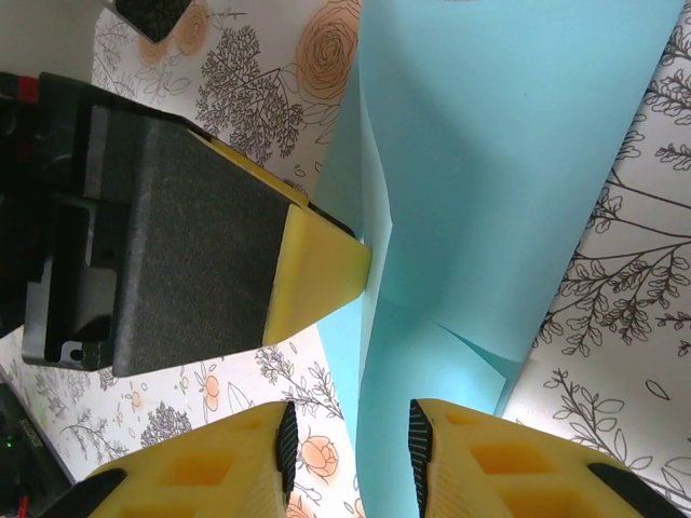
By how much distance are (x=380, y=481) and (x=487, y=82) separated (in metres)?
0.14

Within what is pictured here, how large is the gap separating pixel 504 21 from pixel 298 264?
97mm

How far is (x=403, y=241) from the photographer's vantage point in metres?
0.14

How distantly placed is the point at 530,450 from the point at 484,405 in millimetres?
62

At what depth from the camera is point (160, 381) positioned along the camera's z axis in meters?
0.24

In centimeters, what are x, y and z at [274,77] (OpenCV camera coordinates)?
(-3.3, -8.1, 18.6)

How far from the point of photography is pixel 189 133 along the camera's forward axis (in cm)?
8.8

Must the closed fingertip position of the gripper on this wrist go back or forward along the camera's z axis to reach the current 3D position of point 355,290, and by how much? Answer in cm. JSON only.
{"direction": "forward", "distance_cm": 3.3}

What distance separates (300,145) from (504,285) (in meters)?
0.10

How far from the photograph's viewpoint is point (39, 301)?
96 mm

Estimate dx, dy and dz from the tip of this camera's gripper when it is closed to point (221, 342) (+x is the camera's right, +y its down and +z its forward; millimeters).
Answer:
(-31, -16, 6)

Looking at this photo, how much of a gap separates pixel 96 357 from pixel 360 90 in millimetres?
123

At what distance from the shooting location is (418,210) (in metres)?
0.14

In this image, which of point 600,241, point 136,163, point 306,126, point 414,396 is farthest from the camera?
point 306,126

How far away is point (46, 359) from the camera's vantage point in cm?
9.9

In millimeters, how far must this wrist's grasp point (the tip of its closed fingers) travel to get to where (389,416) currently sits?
57

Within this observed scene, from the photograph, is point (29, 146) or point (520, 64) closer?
point (29, 146)

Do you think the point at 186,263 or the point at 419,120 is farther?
the point at 419,120

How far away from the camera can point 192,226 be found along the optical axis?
3.62 inches

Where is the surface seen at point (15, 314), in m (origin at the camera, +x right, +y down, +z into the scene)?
(-0.080, 0.013, 0.100)

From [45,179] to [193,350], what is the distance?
50 millimetres

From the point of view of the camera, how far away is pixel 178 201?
0.09 metres

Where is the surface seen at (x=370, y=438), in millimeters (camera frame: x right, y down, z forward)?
(8, 64, 149)

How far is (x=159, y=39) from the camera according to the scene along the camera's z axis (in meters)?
0.14

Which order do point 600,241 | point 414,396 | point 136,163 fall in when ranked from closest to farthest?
point 136,163, point 600,241, point 414,396

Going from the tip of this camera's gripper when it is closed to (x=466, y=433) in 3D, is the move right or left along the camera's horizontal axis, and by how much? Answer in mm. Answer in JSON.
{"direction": "right", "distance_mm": 19}
